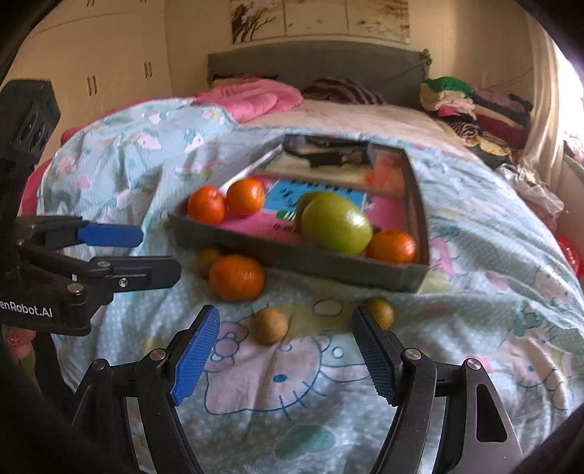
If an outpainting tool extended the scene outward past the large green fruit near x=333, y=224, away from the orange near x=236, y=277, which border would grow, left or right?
Right.
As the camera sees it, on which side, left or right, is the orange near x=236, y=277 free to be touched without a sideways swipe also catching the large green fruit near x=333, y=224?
Left.
